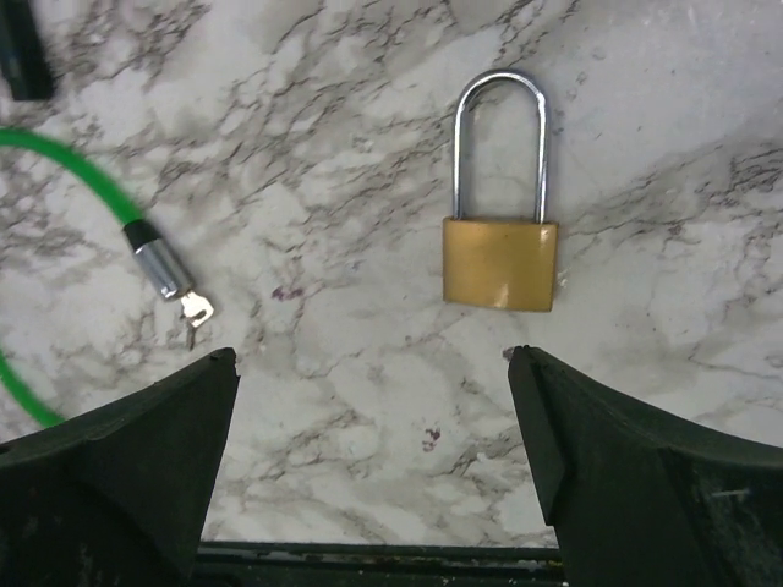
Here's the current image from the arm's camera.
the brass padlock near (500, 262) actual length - 11.3 centimetres
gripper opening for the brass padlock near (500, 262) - 4.7 centimetres
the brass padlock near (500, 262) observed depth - 23.6 centimetres
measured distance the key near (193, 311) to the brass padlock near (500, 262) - 21.8 centimetres
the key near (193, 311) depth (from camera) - 33.5 centimetres
